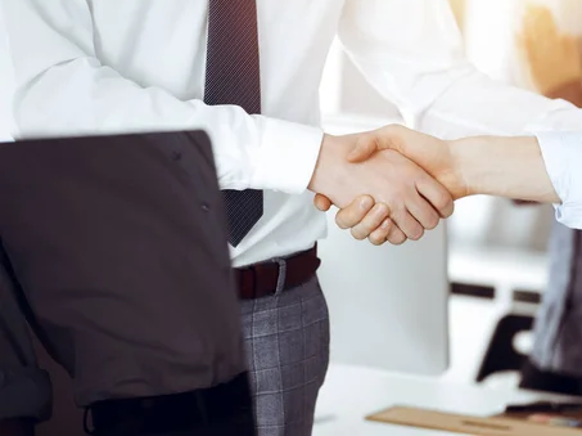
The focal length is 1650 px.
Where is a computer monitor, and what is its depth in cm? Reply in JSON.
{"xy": [386, 293], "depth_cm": 229.6}
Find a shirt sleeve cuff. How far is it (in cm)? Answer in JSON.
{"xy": [572, 179], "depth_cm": 201.4}
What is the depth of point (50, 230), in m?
1.511
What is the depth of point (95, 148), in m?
1.502
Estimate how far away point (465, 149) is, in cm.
216.5
